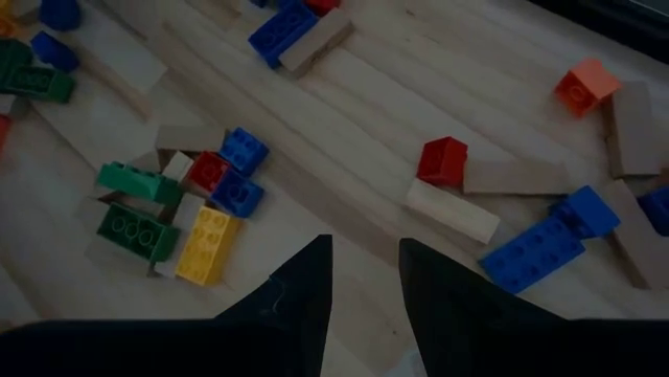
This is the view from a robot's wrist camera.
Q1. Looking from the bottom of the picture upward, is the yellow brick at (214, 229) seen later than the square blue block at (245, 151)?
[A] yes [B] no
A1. B

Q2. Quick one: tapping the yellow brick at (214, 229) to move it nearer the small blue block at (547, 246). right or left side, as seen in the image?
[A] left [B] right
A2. A

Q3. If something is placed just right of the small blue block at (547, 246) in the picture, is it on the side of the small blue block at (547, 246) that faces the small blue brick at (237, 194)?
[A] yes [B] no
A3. B

